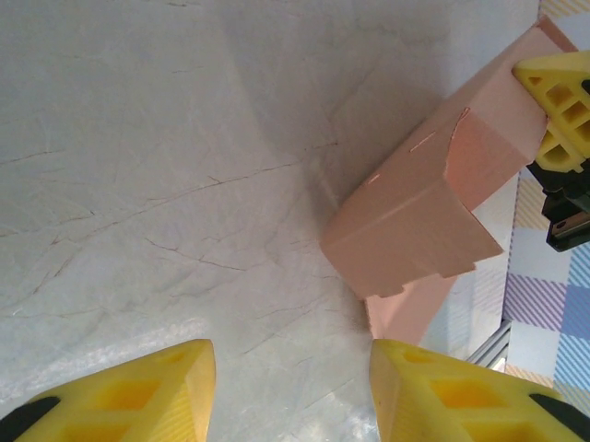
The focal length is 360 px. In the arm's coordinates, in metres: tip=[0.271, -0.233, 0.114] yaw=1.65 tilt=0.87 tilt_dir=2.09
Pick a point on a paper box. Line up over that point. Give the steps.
Paper box: pixel (407, 234)
Going straight down, the gripper lands at: (132, 285)
Offset right in the image ~ 0.104 m
Offset up in the image ~ 0.018 m
Image right, in the arm's axes = (cos(yaw), sin(yaw)) = (cos(1.65), sin(1.65)) = (-0.079, 0.997)
Image up, in the arm's axes = (-sin(yaw), cos(yaw)) = (-0.997, -0.079)
Move = offset right * image right + offset up * image up = 0.104 * (-0.079, 0.997) + 0.018 * (-0.997, -0.079) = (-0.026, 0.102) m
Goal = tip + move = (0.271, -0.233) + (-0.026, 0.102) = (0.245, -0.131) m
Length of the move = sqrt((-0.026)**2 + 0.102**2) = 0.105 m
Lined up to begin with (within 0.02 m)? 0.105 >= 0.02, so no
